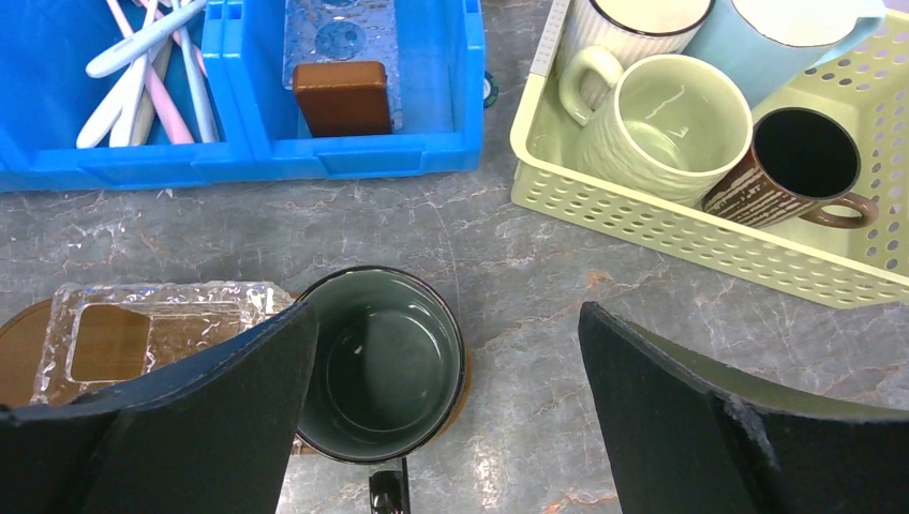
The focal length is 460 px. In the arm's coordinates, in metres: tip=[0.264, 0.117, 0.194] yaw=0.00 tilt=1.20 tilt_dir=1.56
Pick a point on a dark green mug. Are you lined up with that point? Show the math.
Dark green mug: at (380, 359)
Where the gripper would land, going straight down: (442, 357)
Offset right in the picture ≈ -0.040 m
Offset up in the picture ≈ 0.000 m
Picture right, in the arm's axes = (cos(yaw), sin(yaw)) = (cos(0.00), sin(0.00)) = (1.000, 0.000)
Picture up, in the arm's axes = (-sin(yaw), cos(yaw)) = (0.000, 1.000)
Move = offset right × picture right + offset up × picture up = -0.040 × (1.000, 0.000) + 0.000 × (0.000, 1.000) = (-0.040, 0.000) m
New position = tip + move = (0.264, 0.117) + (-0.040, 0.000) = (0.224, 0.117) m
Distance to move = √((-0.040)² + 0.000²) = 0.040 m
Lined up (within 0.02 m)? 0.040 ≥ 0.02, so no
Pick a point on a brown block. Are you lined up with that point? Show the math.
Brown block: at (342, 96)
Where the gripper would land, going straight down: (442, 357)
Offset right in the picture ≈ -0.067 m
Offset up in the picture ≈ 0.163 m
Picture right, in the arm's axes = (cos(yaw), sin(yaw)) = (cos(0.00), sin(0.00)) = (1.000, 0.000)
Picture up, in the arm's axes = (-sin(yaw), cos(yaw)) = (0.000, 1.000)
Move = offset right × picture right + offset up × picture up = -0.067 × (1.000, 0.000) + 0.163 × (0.000, 1.000) = (-0.067, 0.163) m
New position = tip + move = (0.264, 0.117) + (-0.067, 0.163) = (0.197, 0.280) m
Distance to move = √((-0.067)² + 0.163²) = 0.176 m
Lined up (within 0.02 m)? 0.176 ≥ 0.02, so no
